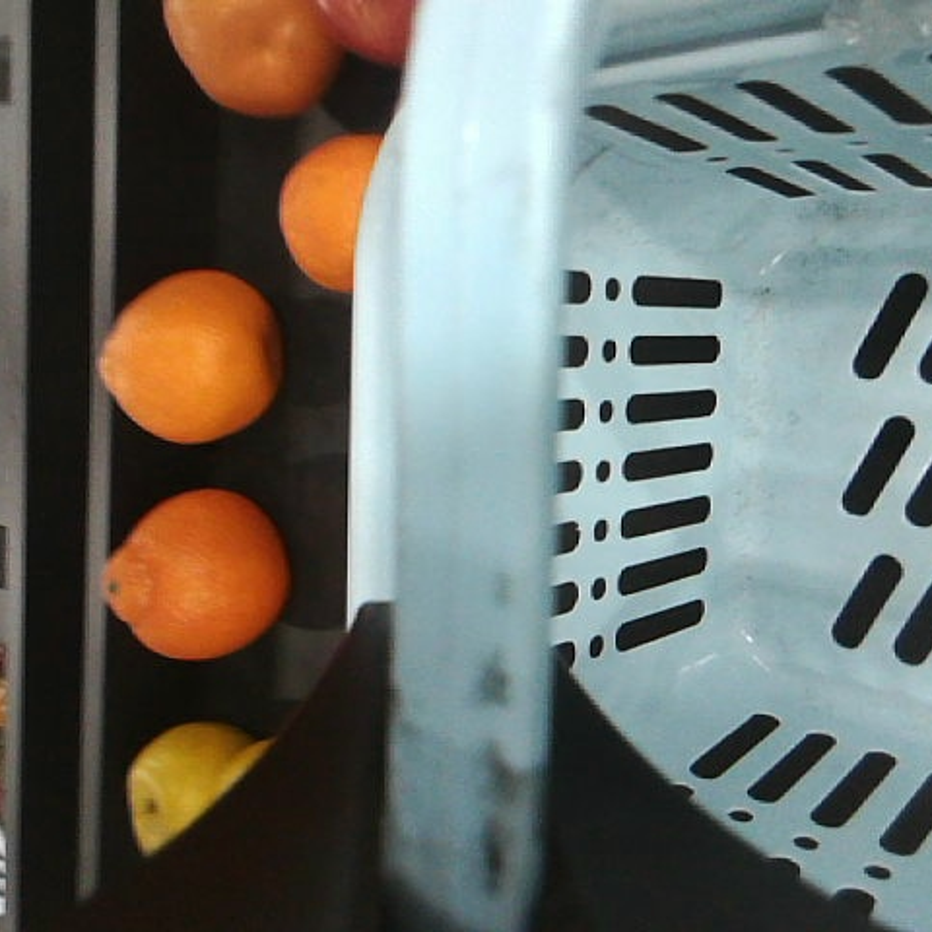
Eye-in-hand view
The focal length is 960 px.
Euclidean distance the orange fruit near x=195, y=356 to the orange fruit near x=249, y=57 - 14.9 centimeters
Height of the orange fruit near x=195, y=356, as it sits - 8.6 centimeters
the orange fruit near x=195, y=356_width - 9.4 centimeters
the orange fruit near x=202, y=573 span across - 9.3 centimeters
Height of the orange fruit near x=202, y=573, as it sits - 8.5 centimeters
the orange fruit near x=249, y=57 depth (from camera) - 46.8 centimeters
